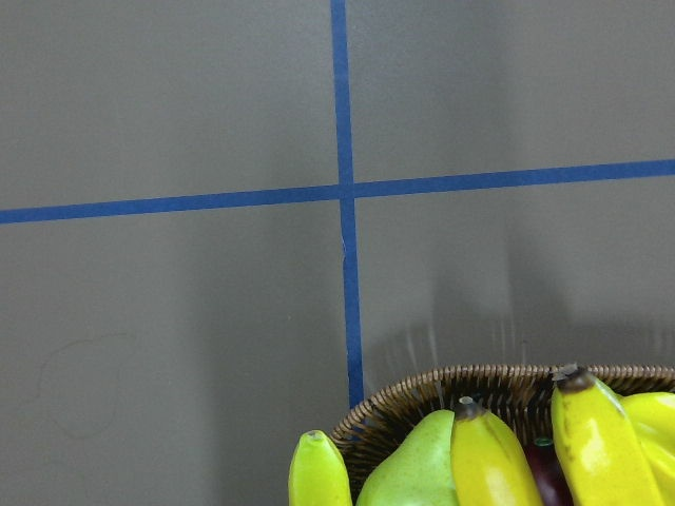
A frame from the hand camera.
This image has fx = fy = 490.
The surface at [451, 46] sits 0.325 metres from the camera.
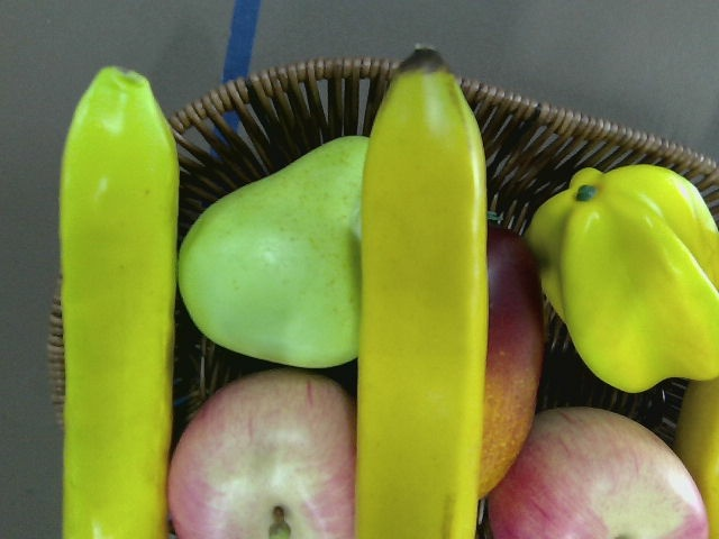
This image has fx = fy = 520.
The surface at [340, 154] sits 0.181 metres from the camera.
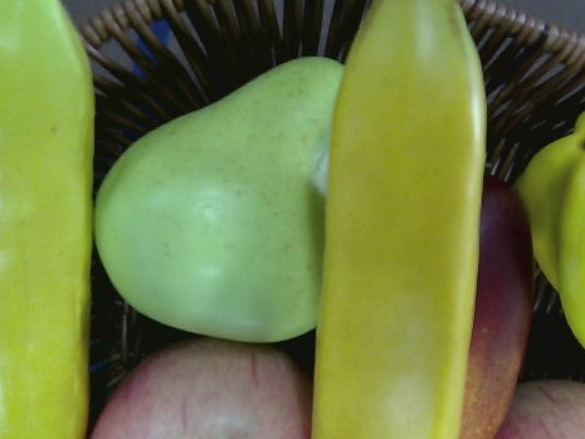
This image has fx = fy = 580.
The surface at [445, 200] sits 0.117 metres from the camera.
